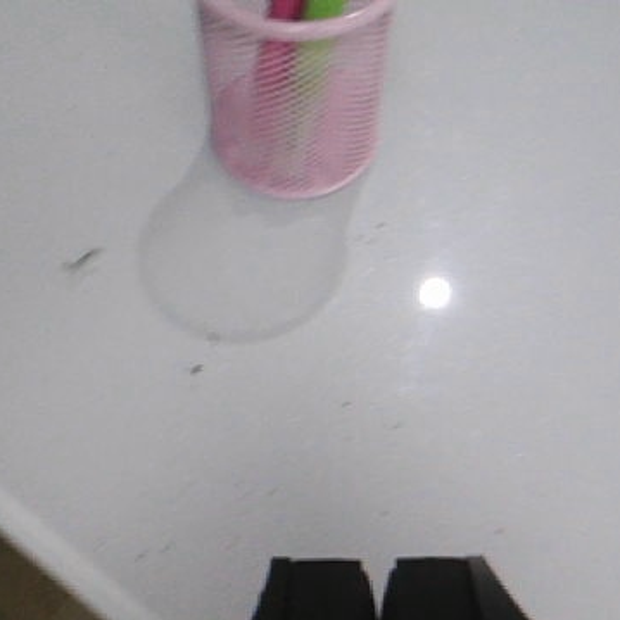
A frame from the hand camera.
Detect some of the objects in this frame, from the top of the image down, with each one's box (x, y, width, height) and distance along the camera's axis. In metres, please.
- pink mesh pen holder: [197, 0, 197, 199], 0.344 m
- green pen: [288, 0, 59, 168], 0.323 m

